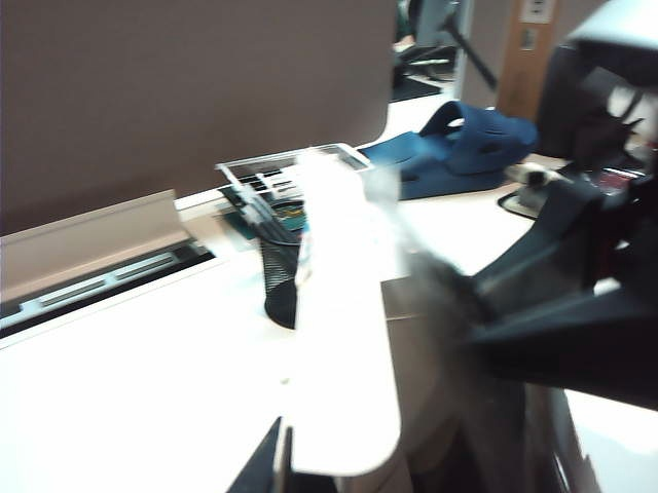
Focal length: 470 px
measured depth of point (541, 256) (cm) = 18.1
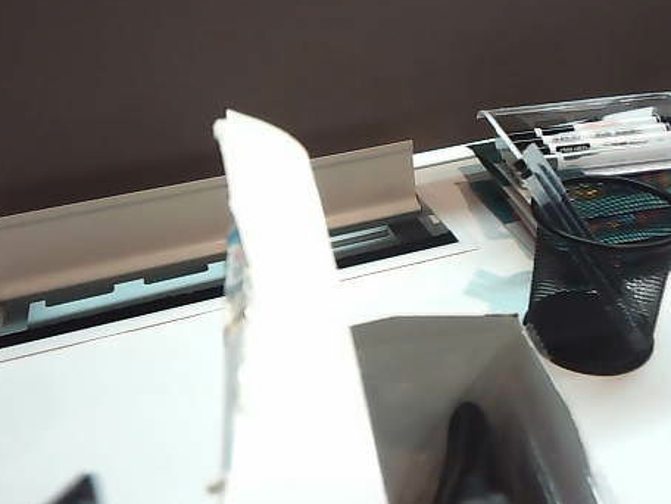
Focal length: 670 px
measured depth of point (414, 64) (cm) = 59.7
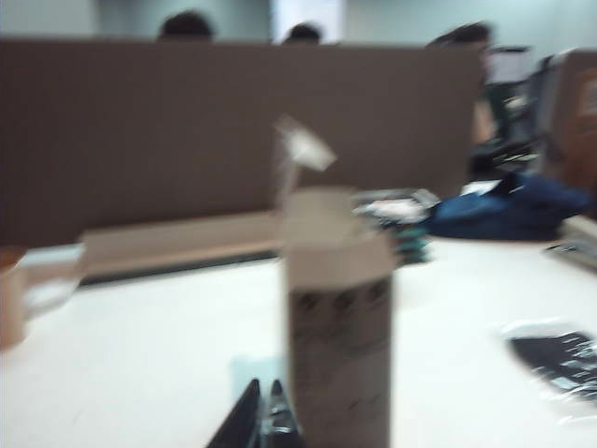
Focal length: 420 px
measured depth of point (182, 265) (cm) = 70.1
